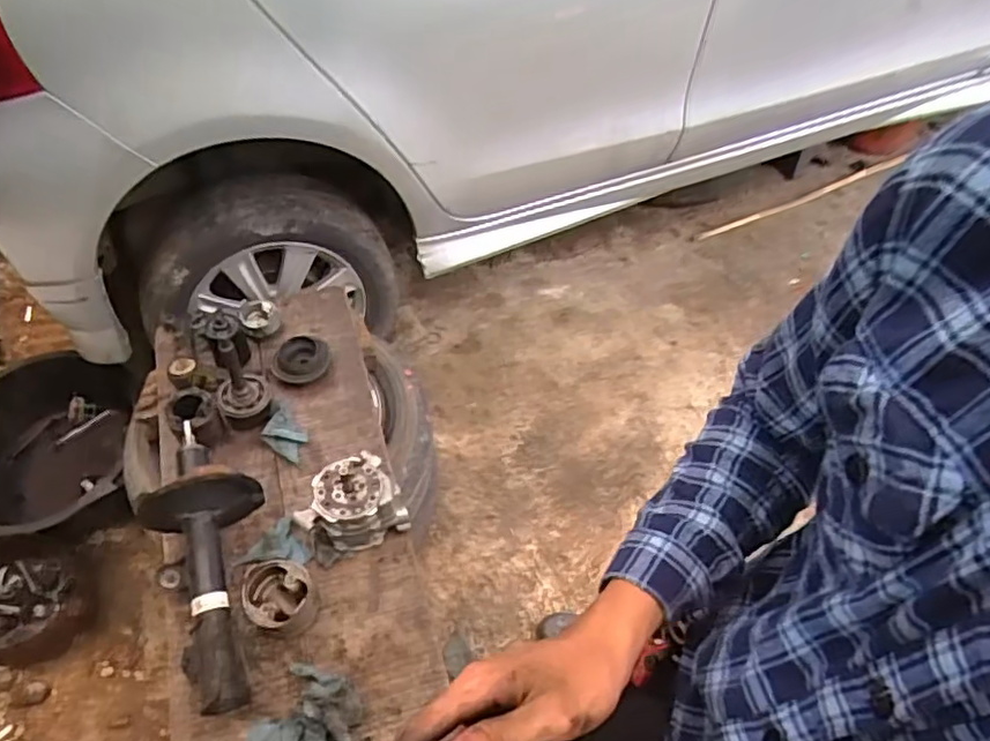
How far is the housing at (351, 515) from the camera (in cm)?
94.4
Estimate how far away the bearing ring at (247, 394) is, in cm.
107.3
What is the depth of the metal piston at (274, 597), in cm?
90.0
